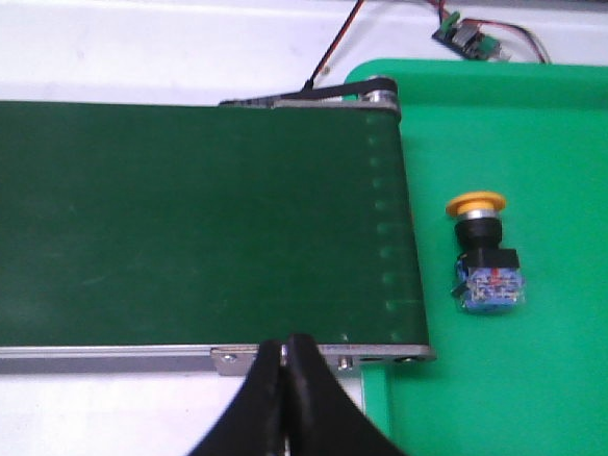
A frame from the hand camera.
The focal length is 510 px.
lateral correction for the green tray at [510, 416] = right
TCP advance needed to reach the green tray at [510, 416] = 15.7 cm
